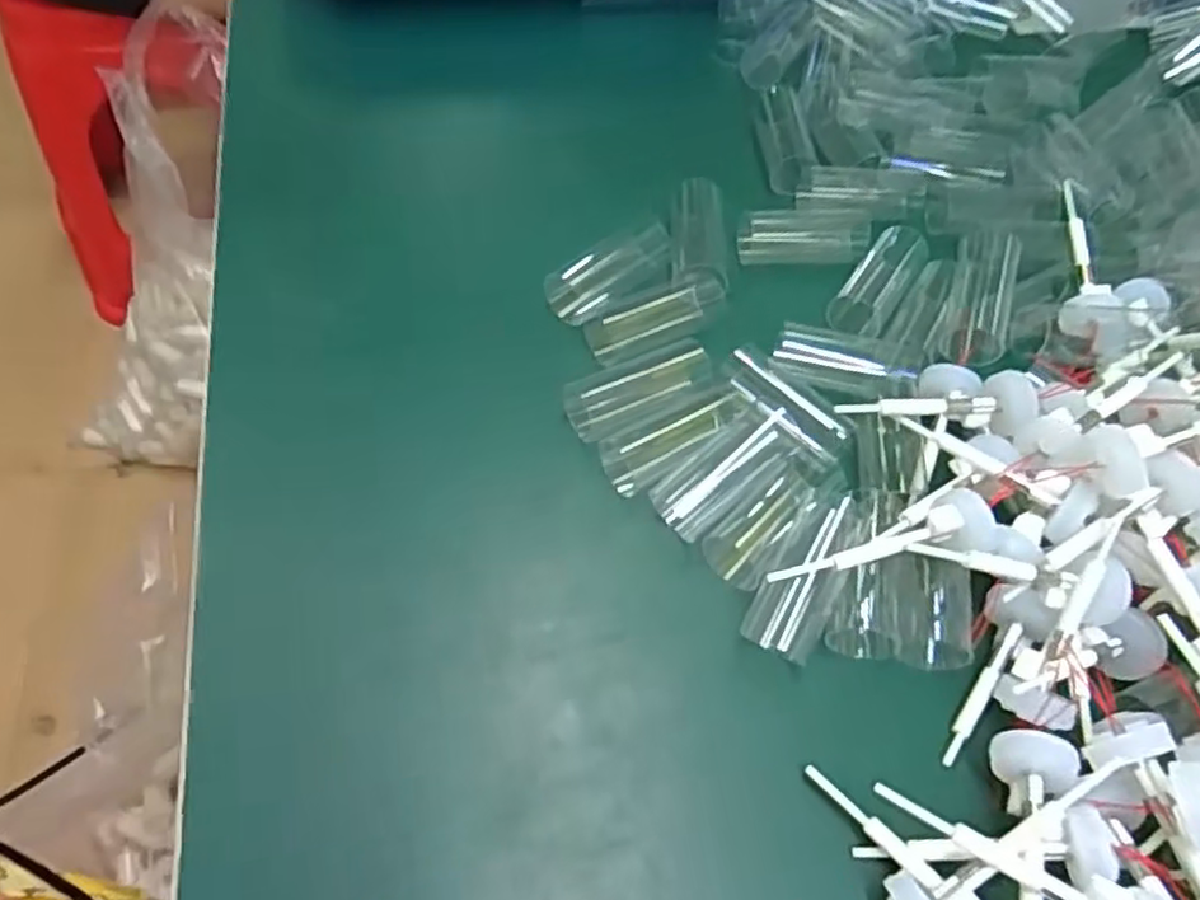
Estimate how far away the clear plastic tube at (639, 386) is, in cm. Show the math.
Edge pixels: (567, 420), (708, 360)
Physical size ≈ 5.3 cm
Size in the image = √((708 − 567)² + (420 − 360)²) = 153 px
Focal length ≈ 870 px
Distance = focal length × physical size ÷ size in the image = 870 × 5.3 ÷ 153 = 30.1 cm
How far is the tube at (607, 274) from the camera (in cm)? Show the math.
Edge pixels: (548, 306), (669, 237)
Physical size ≈ 5.3 cm
Size in the image = √((669 − 548)² + (306 − 237)²) = 139 px
Distance = focal length × physical size ÷ size in the image = 870 × 5.3 ÷ 139 = 33.2 cm
